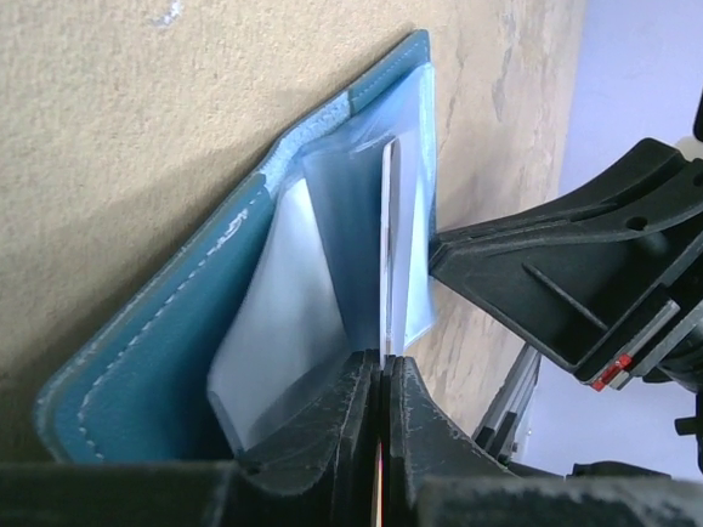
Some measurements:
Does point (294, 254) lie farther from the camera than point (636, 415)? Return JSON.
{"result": false}
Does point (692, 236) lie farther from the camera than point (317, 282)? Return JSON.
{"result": true}
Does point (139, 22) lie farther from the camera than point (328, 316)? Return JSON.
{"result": false}
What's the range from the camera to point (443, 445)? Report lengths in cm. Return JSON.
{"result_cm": 8.1}
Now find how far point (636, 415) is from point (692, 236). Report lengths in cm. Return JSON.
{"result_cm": 56.0}
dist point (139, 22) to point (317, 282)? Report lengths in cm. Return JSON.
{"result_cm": 6.8}
